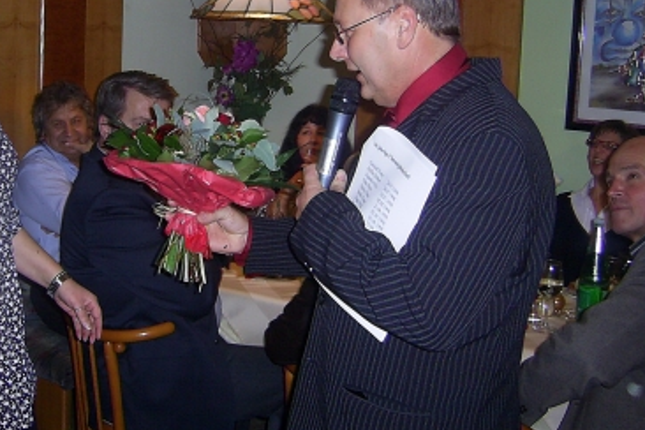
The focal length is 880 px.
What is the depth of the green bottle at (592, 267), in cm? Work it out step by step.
Edges: (600, 213), (577, 318)
Physical span: about 35.0 cm
Apparent span = sqrt((600 - 577)^2 + (318 - 213)^2) = 107 px
Depth = focal length * physical span / apparent span = 880 * 35.0 / 107 = 287.9 cm
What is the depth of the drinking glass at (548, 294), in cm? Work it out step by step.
Edges: (549, 258), (549, 331)
Physical span: about 25.2 cm
Apparent span = 331 - 258 = 73 px
Depth = focal length * physical span / apparent span = 880 * 25.2 / 73 = 303.8 cm
